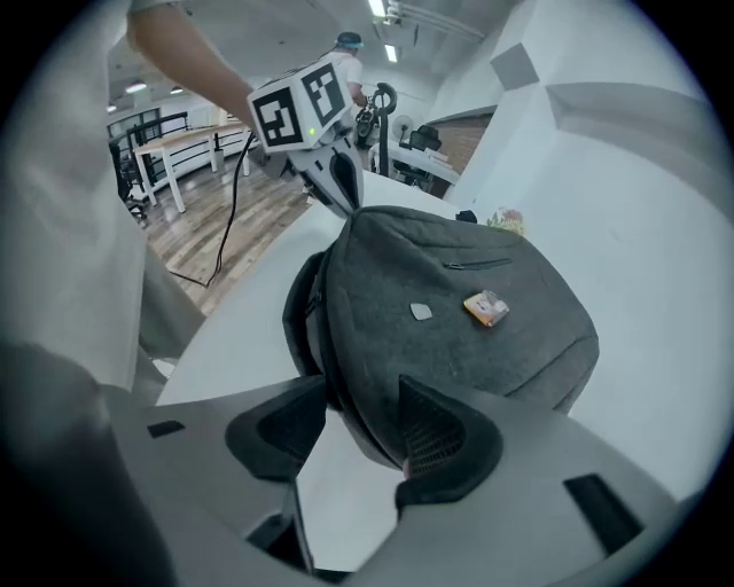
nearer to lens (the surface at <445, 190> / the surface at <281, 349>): The surface at <281, 349>.
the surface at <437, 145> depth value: 203.4 centimetres.
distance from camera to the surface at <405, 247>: 15.4 centimetres.
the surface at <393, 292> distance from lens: 14.4 centimetres.
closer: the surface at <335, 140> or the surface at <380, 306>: The surface at <380, 306>.
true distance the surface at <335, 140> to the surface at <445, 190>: 159.5 centimetres.
